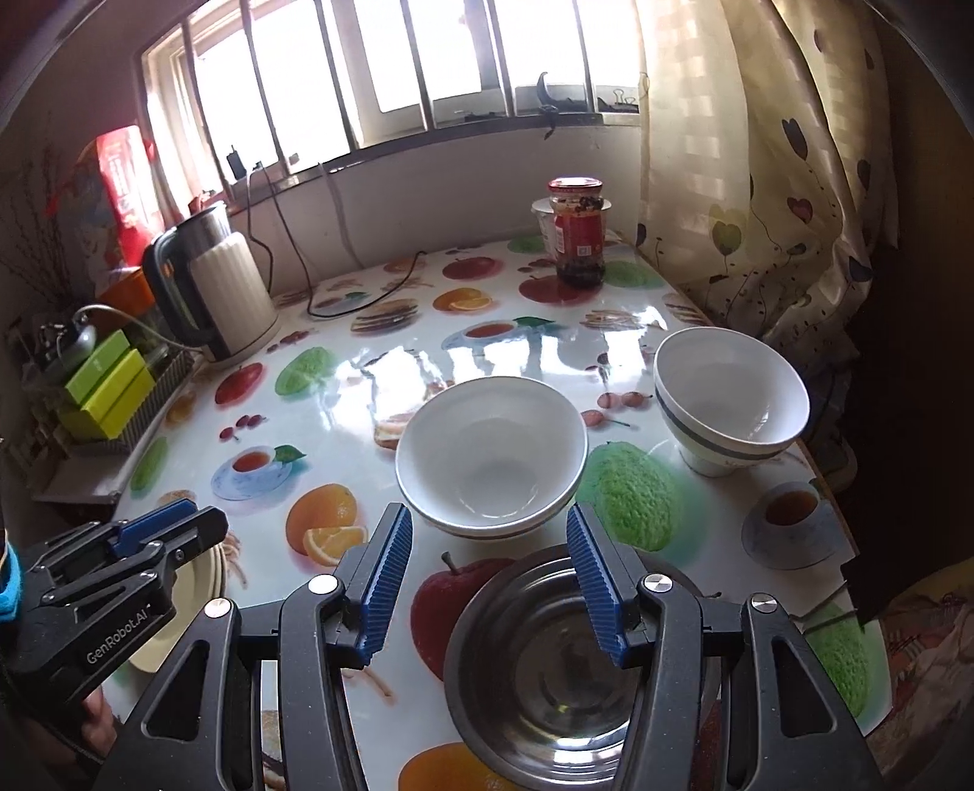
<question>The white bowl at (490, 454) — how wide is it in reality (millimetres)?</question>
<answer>110</answer>
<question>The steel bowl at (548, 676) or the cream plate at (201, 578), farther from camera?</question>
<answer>cream plate</answer>
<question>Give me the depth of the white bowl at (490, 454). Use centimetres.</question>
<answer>24.0</answer>
